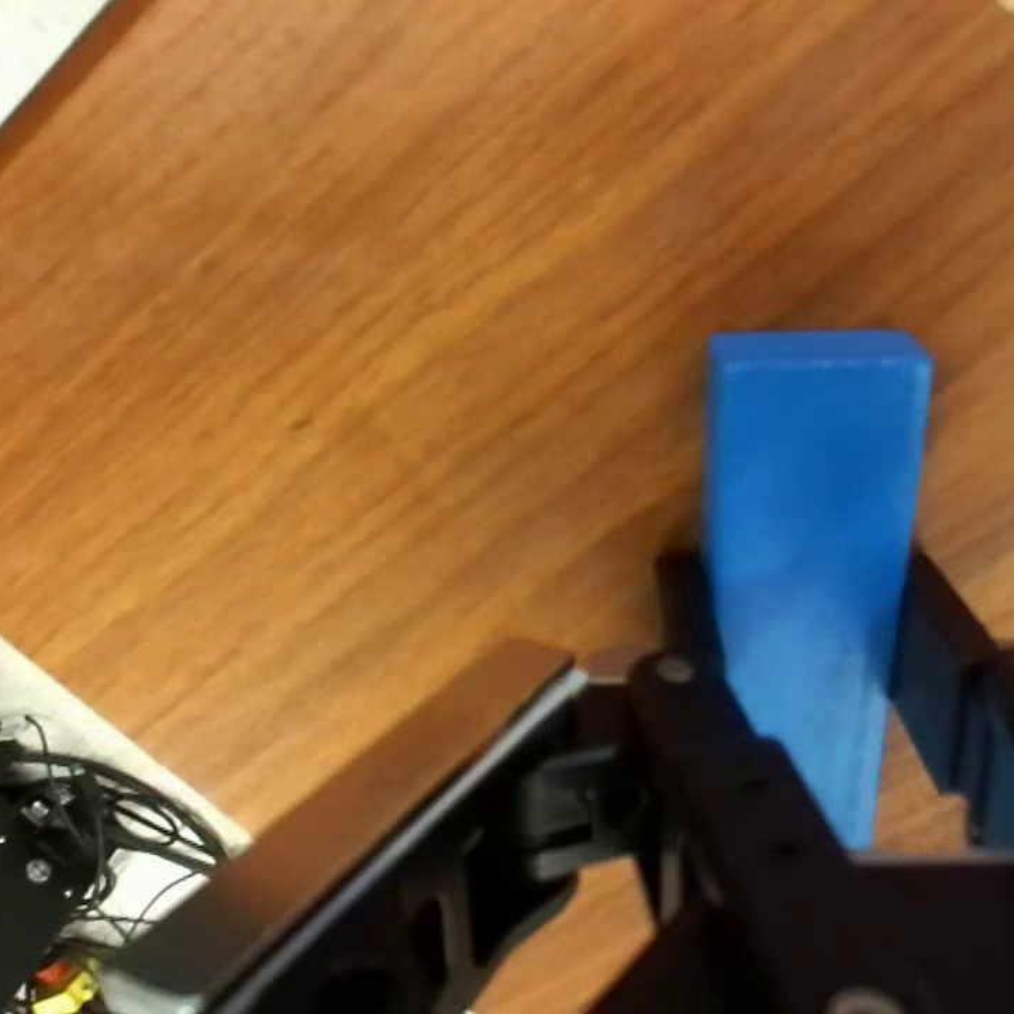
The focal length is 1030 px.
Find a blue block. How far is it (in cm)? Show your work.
Pixel: (814, 465)
Edge pixels: (709, 583), (904, 592)
Span in the image = sqrt((904 - 709)^2 + (592 - 583)^2) = 195 px
Physical span ≈ 3.0 cm
Distance from the camera = focal length * physical span / span in the image = 1030 * 3.0 / 195 = 15.8 cm
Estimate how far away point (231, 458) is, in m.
0.170
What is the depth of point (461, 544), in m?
0.177
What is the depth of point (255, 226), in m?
0.154
